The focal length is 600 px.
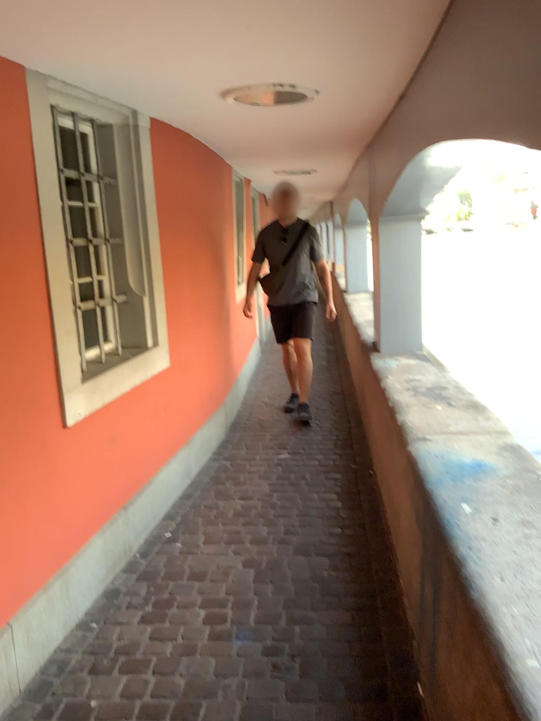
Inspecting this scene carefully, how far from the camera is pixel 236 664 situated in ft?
6.61

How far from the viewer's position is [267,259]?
4.47m

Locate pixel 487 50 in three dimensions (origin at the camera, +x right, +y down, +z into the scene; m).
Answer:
(0.41, -0.59, 1.15)

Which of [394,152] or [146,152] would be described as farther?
[146,152]

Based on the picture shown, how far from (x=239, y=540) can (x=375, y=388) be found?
45.0 inches

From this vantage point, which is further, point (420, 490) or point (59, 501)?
point (59, 501)

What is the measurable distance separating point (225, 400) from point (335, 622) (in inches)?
96.1

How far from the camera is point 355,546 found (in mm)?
2727

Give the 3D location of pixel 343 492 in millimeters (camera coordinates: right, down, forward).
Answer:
(392, 731, 3275)

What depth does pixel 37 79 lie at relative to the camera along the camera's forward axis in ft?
6.90

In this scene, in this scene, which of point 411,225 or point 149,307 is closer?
point 149,307

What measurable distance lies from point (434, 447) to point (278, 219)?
2676mm

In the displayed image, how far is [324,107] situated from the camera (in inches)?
102

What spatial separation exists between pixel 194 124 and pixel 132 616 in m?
2.28

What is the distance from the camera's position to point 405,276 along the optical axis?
3770mm

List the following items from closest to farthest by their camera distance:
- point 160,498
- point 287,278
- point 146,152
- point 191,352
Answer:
point 146,152, point 160,498, point 191,352, point 287,278

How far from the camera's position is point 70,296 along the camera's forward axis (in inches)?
91.2

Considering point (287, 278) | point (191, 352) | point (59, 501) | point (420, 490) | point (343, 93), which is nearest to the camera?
point (420, 490)

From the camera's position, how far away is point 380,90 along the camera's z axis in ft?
7.54

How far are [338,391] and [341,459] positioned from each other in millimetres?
1215

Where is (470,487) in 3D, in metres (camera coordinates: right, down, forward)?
(0.61, 0.40, 1.85)

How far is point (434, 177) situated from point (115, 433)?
73.9 inches

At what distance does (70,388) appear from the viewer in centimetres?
225
